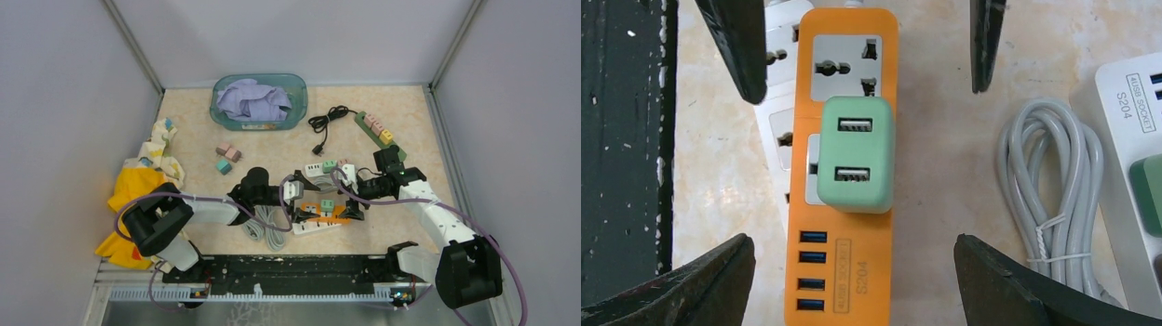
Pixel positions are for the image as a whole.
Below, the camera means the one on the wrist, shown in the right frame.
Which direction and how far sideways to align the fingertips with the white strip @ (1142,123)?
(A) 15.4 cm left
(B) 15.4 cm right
(B) 15.4 cm right
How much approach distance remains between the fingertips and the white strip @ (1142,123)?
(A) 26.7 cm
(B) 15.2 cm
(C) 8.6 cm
(C) 8.6 cm
